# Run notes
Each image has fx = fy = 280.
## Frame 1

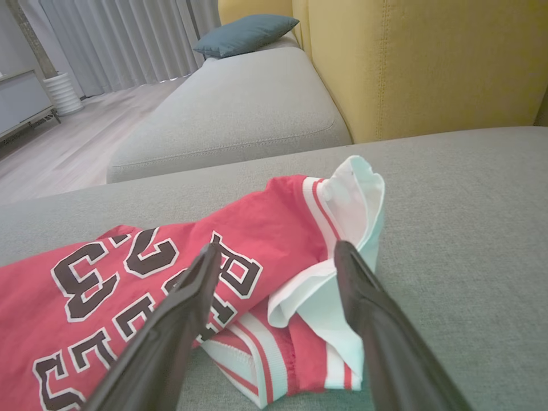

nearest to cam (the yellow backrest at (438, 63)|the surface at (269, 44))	the yellow backrest at (438, 63)
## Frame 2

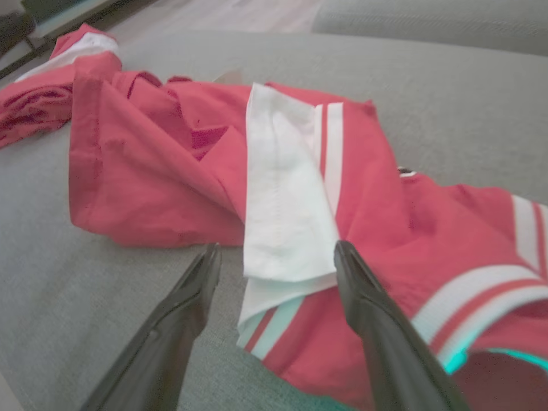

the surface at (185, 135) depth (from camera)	8.7 inches
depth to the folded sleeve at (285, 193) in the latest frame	5.8 inches
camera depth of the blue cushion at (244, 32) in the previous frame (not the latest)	60.1 inches
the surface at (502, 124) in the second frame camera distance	7.8 inches
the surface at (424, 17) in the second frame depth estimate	17.3 inches
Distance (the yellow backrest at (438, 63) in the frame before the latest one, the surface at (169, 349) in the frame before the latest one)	20.9 inches
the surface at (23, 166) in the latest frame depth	12.4 inches
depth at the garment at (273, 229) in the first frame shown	7.9 inches
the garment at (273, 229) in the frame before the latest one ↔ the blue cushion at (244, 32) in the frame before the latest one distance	63.7 inches
